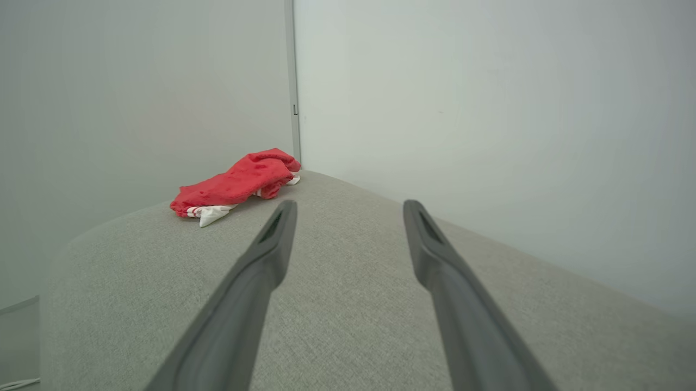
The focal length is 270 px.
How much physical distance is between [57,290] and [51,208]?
405 mm

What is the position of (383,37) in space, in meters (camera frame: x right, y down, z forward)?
(0.092, -0.399, 0.668)

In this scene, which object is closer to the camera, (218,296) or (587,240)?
(218,296)

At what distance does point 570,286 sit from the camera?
0.322 m

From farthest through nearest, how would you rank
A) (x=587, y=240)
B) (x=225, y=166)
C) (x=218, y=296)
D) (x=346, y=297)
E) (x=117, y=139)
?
1. (x=225, y=166)
2. (x=117, y=139)
3. (x=587, y=240)
4. (x=346, y=297)
5. (x=218, y=296)

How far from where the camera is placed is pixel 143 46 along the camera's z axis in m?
0.598

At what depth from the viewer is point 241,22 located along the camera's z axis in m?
0.741

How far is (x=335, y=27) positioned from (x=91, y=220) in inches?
32.30

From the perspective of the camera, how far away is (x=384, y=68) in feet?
2.258

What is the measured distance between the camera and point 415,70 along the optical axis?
24.82 inches

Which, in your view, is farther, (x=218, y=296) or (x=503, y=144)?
(x=503, y=144)

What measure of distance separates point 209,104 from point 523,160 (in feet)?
2.624

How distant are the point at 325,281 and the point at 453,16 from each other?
586 mm

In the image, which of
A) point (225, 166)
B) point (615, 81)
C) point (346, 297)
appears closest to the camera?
point (346, 297)

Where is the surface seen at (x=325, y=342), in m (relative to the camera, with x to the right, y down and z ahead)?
(-0.019, 0.135, 0.235)

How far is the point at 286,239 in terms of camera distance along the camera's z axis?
9.3 cm

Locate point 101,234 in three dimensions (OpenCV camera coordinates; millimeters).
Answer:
(-386, 65, 402)

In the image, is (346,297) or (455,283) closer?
(455,283)

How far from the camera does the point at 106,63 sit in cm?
55.9

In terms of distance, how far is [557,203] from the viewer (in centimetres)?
49.6

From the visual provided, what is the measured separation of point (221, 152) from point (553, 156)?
842 millimetres

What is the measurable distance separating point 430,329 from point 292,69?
903 millimetres

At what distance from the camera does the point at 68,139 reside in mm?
546
